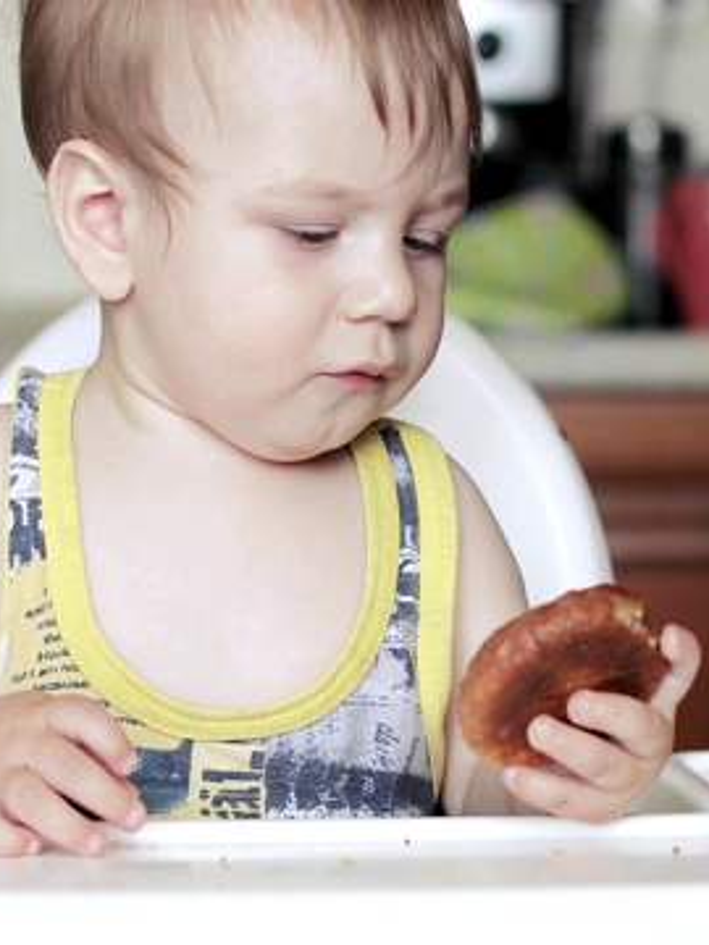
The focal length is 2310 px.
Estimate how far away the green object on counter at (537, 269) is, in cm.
231.1
